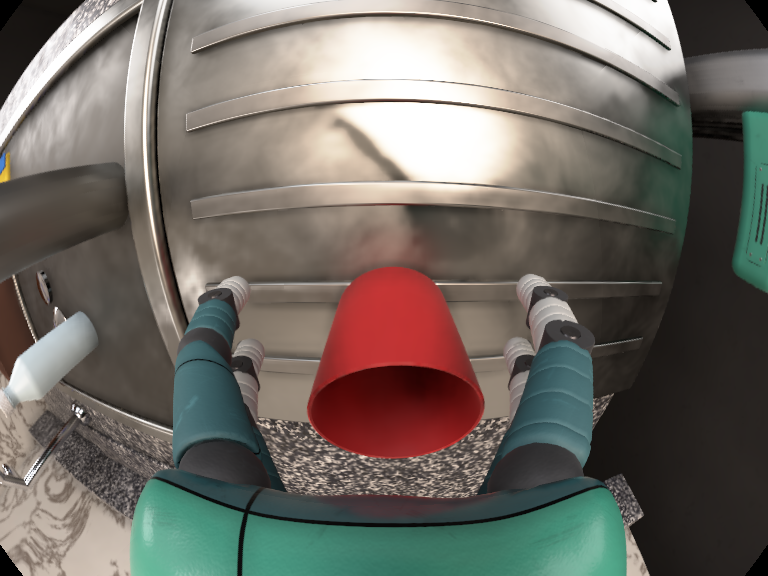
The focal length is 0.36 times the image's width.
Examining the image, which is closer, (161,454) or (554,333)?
(554,333)

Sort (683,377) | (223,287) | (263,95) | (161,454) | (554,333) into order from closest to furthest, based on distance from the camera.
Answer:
(554,333) < (223,287) < (263,95) < (161,454) < (683,377)

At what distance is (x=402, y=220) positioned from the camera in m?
0.179

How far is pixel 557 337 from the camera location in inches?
2.76

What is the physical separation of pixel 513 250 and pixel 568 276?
2.37 inches

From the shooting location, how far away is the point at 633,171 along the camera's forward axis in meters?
0.155

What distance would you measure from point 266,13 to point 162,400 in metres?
0.432

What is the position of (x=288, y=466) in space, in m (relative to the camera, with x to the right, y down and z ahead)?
(-0.137, 0.255, 0.325)

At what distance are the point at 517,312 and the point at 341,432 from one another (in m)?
0.159

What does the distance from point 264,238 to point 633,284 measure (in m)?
0.323

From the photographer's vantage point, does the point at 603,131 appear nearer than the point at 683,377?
Yes

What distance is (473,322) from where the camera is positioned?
0.686ft

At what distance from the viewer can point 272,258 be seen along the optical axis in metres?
0.189

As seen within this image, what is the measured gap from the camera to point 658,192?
15.9 centimetres

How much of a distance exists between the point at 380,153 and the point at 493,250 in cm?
10.2

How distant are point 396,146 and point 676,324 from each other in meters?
1.552

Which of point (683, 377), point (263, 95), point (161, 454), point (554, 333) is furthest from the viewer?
point (683, 377)

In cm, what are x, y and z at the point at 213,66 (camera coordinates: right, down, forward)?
(-12.5, -16.2, 13.0)

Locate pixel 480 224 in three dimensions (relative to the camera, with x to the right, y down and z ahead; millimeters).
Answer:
(66, -43, 179)

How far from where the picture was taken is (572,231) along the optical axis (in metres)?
0.179

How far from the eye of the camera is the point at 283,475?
1.108 feet

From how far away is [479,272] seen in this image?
0.633 ft

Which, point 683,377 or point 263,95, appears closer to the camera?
point 263,95
